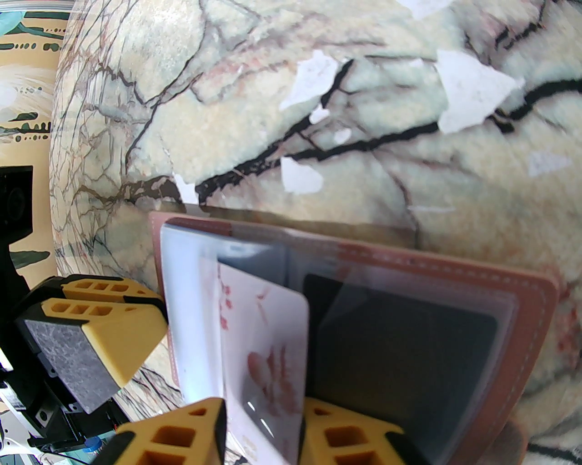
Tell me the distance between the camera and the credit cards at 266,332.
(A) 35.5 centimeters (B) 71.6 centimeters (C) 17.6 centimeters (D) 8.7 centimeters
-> D
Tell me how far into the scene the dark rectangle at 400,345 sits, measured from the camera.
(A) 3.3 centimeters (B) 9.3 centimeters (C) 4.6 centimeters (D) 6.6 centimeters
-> D
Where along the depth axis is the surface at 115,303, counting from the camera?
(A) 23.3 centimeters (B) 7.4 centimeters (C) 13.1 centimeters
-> C
